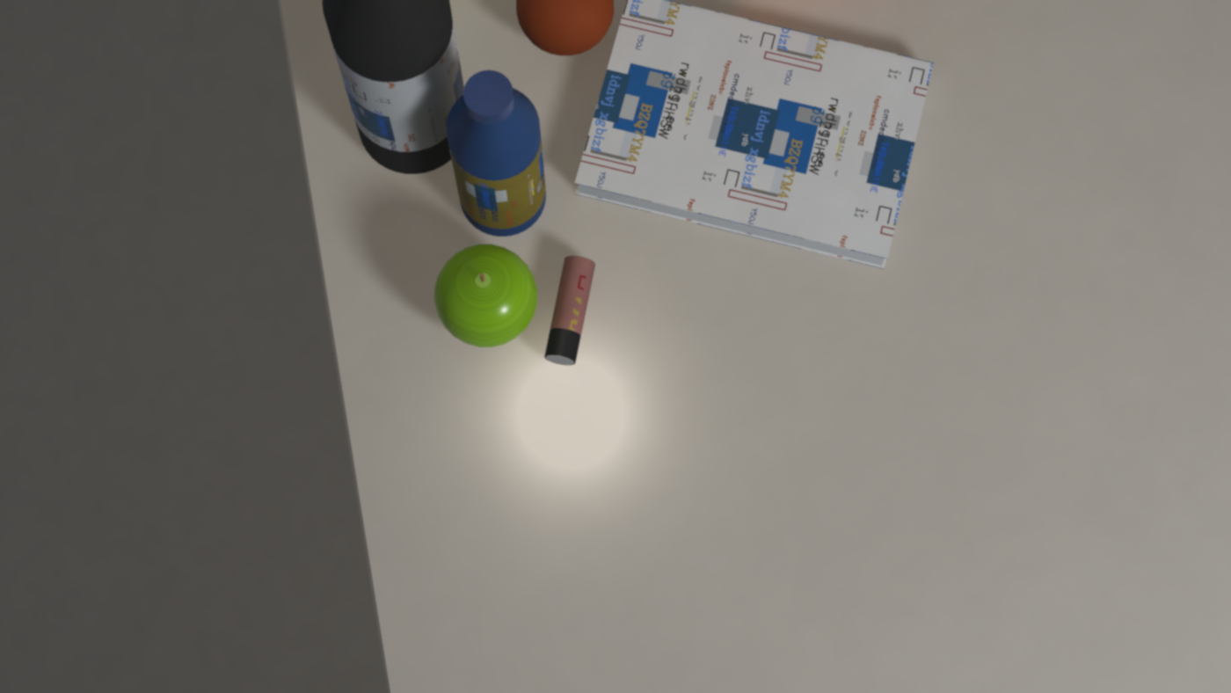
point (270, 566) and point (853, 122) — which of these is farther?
point (270, 566)

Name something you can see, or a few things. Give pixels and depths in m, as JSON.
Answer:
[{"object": "book", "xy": [755, 129], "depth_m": 1.436}, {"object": "battery", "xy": [570, 310], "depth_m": 1.397}]

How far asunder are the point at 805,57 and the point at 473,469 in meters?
0.360

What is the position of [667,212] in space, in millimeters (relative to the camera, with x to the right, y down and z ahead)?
(35, -90, 1436)

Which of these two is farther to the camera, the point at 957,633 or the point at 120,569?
the point at 120,569

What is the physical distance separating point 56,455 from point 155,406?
0.113 m

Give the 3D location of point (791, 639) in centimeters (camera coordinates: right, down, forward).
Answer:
(11.2, 18.6, 135.4)

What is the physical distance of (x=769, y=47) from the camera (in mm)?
1454

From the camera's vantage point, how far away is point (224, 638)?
2.183 metres

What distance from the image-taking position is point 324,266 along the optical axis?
56.27 inches

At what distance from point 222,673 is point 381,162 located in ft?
2.930

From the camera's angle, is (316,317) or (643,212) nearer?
(643,212)

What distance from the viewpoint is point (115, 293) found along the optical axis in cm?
229.4

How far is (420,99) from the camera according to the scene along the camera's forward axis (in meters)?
1.339

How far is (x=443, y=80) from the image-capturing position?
1339 millimetres

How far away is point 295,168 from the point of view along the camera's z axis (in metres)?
2.336

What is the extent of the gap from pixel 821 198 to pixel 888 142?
0.061 metres

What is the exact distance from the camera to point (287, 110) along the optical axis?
92.79 inches
